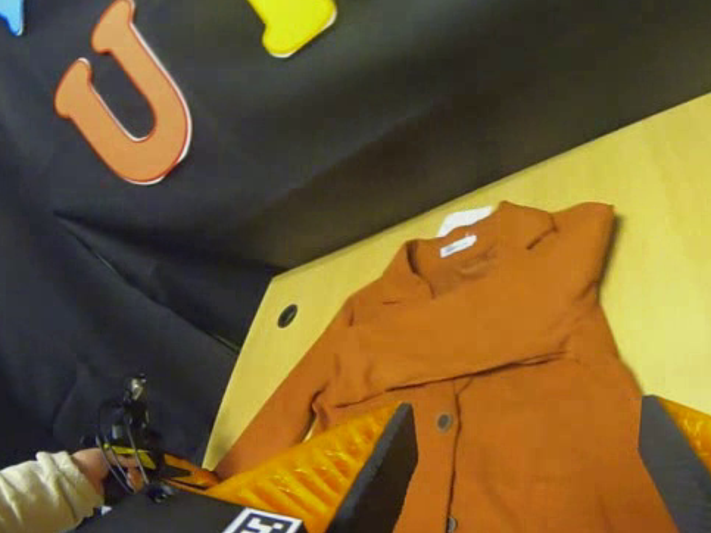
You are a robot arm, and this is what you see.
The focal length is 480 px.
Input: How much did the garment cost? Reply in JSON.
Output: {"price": null, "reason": "can't tell from the photo"}
Input: In terms of distance to the camera, which is greater: the spot at column 180, row 220 or the spot at column 626, row 71?
Output: The spot at column 180, row 220.
Input: Find the depth of the orange ribbed button-up garment seen at column 524, row 376. No need to be exact.
Output: 0.41 m.
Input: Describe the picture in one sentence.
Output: A rust-orange button-up garment lies on a light wooden table with one sleeve folded across it, in front of a dark cloth backdrop with colorful letters, while gripper jaws show at the bottom.
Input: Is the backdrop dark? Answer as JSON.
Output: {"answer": "yes"}
